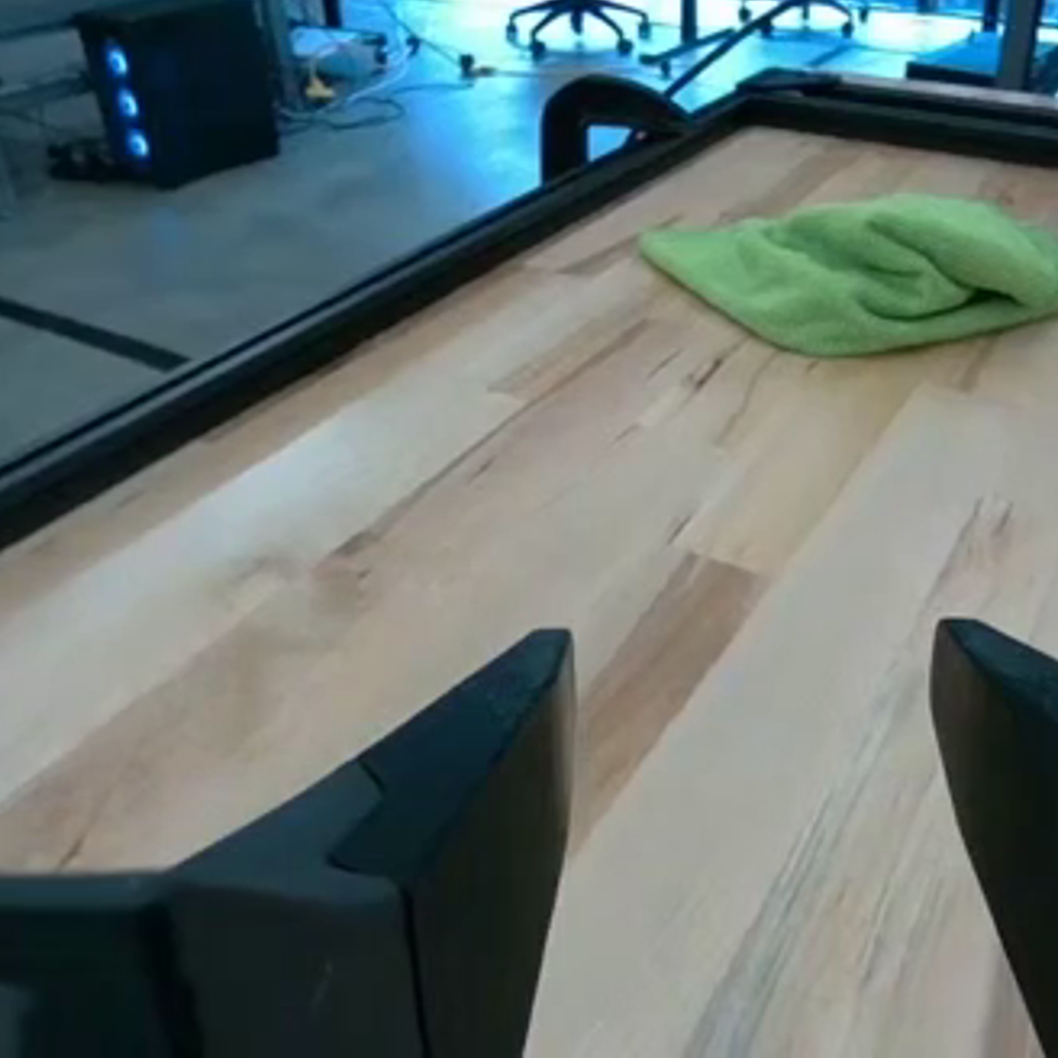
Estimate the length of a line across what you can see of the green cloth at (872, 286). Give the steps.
Physical span ≈ 6.4 cm
Opposite edges: (860, 203), (882, 350)
Span in the image = sqrt((882 - 860)^2 + (350 - 203)^2) = 149 px
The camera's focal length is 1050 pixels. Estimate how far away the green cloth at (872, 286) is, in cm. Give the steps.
Distance from the camera = focal length * physical span / span in the image = 1050 * 6.4 / 149 = 45.1 cm
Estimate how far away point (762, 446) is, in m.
0.39
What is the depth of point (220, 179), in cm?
327.1
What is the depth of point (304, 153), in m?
3.49
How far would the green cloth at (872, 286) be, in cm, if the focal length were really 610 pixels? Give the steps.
Distance from the camera = focal length * physical span / span in the image = 610 * 6.4 / 149 = 26.2 cm
